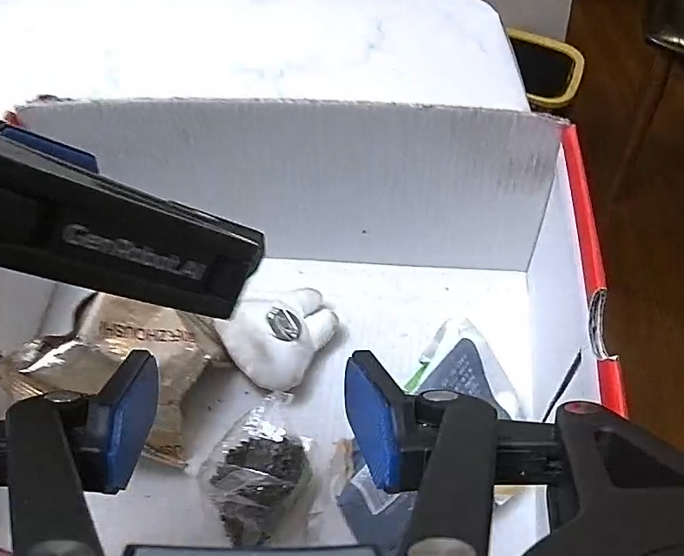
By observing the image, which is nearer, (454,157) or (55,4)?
(454,157)

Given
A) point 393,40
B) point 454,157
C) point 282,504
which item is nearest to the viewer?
point 282,504

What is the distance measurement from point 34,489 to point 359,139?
0.254m

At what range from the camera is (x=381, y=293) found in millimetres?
354

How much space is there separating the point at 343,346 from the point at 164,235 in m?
0.215

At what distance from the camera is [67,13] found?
0.560 meters

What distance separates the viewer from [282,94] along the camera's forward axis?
0.466 metres

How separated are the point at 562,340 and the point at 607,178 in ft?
4.413

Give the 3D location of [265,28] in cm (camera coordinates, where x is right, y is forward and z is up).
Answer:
(-6.2, 52.2, 21.2)

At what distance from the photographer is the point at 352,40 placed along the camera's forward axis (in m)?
0.507

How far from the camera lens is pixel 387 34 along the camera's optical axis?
0.512m

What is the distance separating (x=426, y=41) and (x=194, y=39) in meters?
0.197

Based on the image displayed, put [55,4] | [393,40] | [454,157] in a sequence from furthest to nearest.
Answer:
1. [55,4]
2. [393,40]
3. [454,157]

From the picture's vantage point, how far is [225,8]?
54.7 centimetres

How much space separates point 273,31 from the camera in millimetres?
519

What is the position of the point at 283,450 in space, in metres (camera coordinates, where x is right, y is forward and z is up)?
(-0.023, 0.261, -0.071)

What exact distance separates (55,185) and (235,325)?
8.19 inches

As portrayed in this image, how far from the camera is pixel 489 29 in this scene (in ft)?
1.685

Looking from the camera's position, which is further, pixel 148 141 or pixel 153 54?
pixel 153 54

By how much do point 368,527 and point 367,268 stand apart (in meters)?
0.170

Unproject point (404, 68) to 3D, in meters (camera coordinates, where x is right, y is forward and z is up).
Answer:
(0.051, 0.482, 0.160)

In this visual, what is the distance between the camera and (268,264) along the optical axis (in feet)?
1.204
